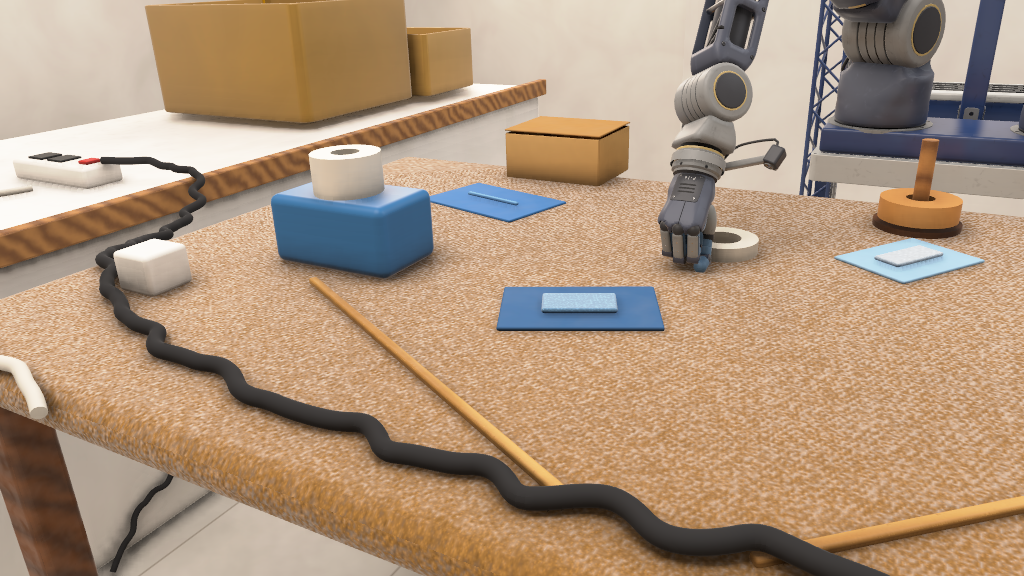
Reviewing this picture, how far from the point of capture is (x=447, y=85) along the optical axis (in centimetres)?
268.2

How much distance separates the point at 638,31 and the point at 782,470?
308.0cm

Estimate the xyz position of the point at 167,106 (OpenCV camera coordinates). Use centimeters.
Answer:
(-108.8, -57.3, 244.0)

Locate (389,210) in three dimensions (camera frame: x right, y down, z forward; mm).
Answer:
(-144, -91, 908)

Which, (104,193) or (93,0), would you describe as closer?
(104,193)

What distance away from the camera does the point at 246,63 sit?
7.265 feet

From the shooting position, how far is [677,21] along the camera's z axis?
3258 mm

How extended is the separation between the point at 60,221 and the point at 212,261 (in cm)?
51.4

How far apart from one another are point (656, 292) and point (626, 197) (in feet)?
1.294

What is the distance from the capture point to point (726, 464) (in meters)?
0.566

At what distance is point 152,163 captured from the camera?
1.627 metres

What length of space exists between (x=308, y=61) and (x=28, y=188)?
31.71 inches

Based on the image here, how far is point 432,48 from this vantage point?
2.572 m

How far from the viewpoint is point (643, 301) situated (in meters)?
0.835

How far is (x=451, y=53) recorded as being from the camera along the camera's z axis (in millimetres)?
2673

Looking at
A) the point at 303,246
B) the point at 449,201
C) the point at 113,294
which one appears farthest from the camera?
the point at 449,201

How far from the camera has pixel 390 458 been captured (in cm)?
57.4

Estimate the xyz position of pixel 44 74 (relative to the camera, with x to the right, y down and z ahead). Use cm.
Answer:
(-179.8, -82.1, 297.4)

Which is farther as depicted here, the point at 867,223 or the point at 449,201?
the point at 449,201

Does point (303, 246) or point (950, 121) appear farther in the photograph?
point (950, 121)

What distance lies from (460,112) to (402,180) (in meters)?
1.060

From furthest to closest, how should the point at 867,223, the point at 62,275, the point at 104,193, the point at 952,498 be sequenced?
the point at 104,193
the point at 62,275
the point at 867,223
the point at 952,498

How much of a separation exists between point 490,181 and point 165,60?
5.027ft
